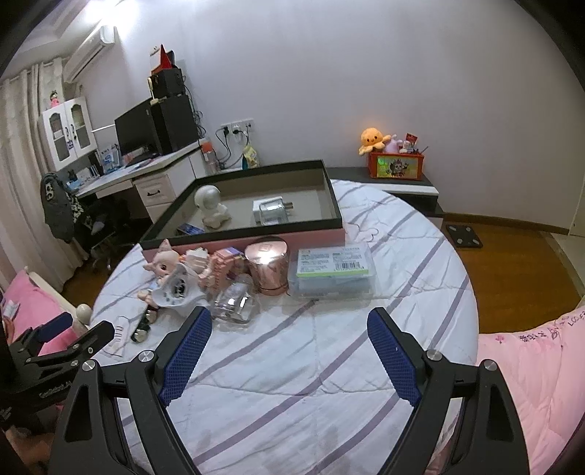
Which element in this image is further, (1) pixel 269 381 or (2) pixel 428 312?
(2) pixel 428 312

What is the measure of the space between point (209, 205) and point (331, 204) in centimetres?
19.4

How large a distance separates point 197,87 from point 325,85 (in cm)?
87.6

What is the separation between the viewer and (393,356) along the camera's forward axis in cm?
7.9

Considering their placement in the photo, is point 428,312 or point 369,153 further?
point 369,153

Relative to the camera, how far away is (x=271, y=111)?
1.255 metres

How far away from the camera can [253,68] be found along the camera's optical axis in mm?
1068

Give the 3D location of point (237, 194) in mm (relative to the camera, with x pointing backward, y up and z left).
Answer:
(-465, 120, 109)

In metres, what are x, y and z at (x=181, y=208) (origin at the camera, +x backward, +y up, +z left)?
(-0.395, 0.081, 0.205)

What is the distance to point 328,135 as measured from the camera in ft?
4.236

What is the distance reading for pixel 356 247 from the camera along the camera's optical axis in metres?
0.240

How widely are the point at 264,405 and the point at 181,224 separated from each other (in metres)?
0.332

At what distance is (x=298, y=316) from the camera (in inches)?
8.62

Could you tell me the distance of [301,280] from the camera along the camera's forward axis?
219 mm

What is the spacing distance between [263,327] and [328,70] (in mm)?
1433

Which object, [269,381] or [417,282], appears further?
[417,282]

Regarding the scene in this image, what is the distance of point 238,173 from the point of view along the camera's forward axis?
444 mm
